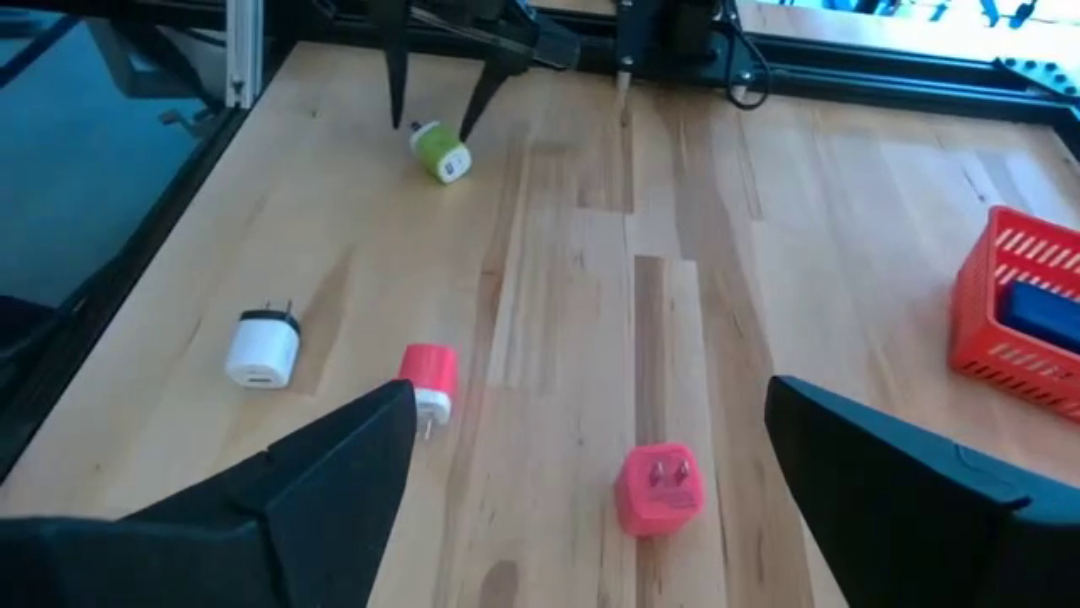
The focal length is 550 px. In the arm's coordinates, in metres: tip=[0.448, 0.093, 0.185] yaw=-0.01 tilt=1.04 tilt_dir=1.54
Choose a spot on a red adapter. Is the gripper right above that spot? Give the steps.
Red adapter: at (658, 483)
Going straight down, the gripper lands at: (561, 596)
Gap right in the picture ≈ 0.045 m
Gap up in the picture ≈ 0.040 m
Picture right, in the arm's axes = (cos(yaw), sin(yaw)) = (cos(-0.01), sin(-0.01)) = (1.000, -0.010)
Picture up, in the arm's axes = (-sin(yaw), cos(yaw)) = (0.010, 1.000)
Move = gap right × picture right + gap up × picture up = 0.045 × (1.000, -0.010) + 0.040 × (0.010, 1.000) = (0.045, 0.040) m
Target = tip + move = (0.448, 0.093) + (0.045, 0.040) = (0.493, 0.133) m
Distance to move = √(0.045² + 0.040²) = 0.060 m
Lined up (within 0.02 m)? 0.060 ≥ 0.02, so no
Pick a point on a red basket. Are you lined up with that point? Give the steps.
Red basket: at (1025, 250)
Going straight down, the gripper lands at: (561, 596)
Gap right in the picture ≈ 0.315 m
Gap up in the picture ≈ 0.204 m
Picture right, in the arm's axes = (cos(yaw), sin(yaw)) = (cos(-0.01), sin(-0.01)) = (1.000, -0.010)
Picture up, in the arm's axes = (-sin(yaw), cos(yaw)) = (0.010, 1.000)
Move = gap right × picture right + gap up × picture up = 0.315 × (1.000, -0.010) + 0.204 × (0.010, 1.000) = (0.317, 0.201) m
Target = tip + move = (0.448, 0.093) + (0.317, 0.201) = (0.765, 0.294) m
Distance to move = √(0.317² + 0.201²) = 0.375 m
Lined up (within 0.02 m)? 0.375 ≥ 0.02, so no
